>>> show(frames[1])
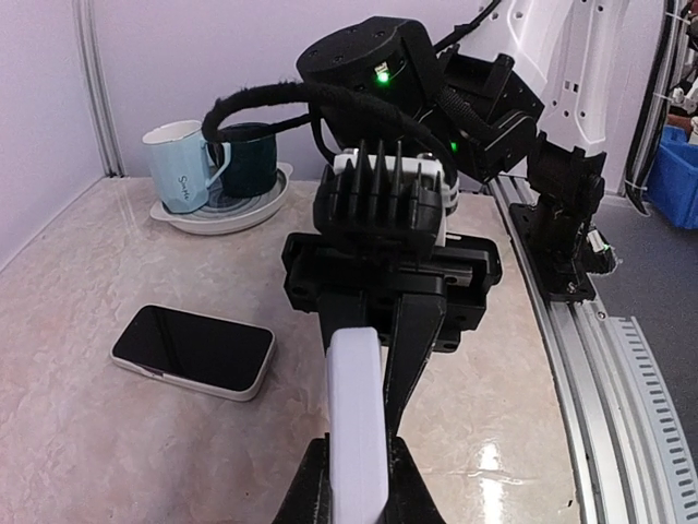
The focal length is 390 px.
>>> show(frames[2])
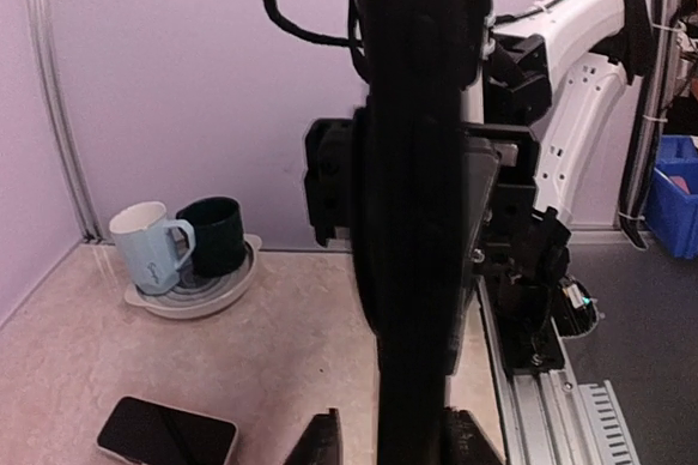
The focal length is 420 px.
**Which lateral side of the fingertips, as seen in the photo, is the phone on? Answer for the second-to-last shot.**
left

